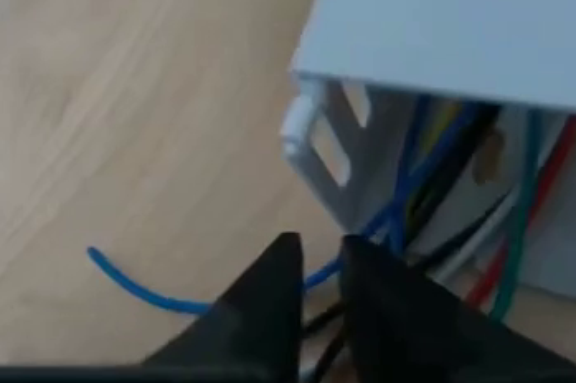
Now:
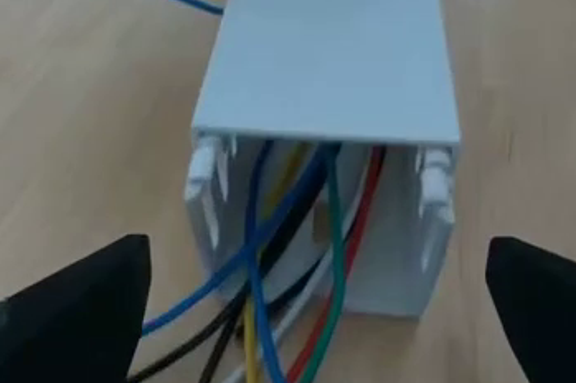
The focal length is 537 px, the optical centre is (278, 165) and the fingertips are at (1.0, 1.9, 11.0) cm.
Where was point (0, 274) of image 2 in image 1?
[190, 158]
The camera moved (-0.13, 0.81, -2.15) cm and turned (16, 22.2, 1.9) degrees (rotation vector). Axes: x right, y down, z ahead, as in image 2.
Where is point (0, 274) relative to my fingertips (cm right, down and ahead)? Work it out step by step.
Match in image 1: (190, 158)
Lens distortion: small
With the camera's turn undone = (190, 158) rotated by (-16, -22.2, -1.9) degrees = (-59, 333)
Shift in x = -59 - 0 = -59 px
Pixels from centre = -59 - 278 = -337 px
Depth = (focal length × move right - pixels from centre × move ahead) / shift = (537 × (-0.13) - (-337) × (-2.15)) / (-59) = (-69.81 - 724.55) / (-59) = -794.36 / (-59) = 13.5 cm
Right of the camera = (x - centre x) × depth / focal length = (0 - 278) × 13.5 / 537 = -7.0 cm
Down from the camera = (y - centre y) × depth / focal length = (274 - 165) × 13.5 / 537 = 2.7 cm
From the fingertips = (right, down, depth) - fingertips = (-7.0, 2.7, 13.5) - (1.0, 1.9, 11.0) = (-8.0, 0.8, 2.5) cm
Between the fingers? no
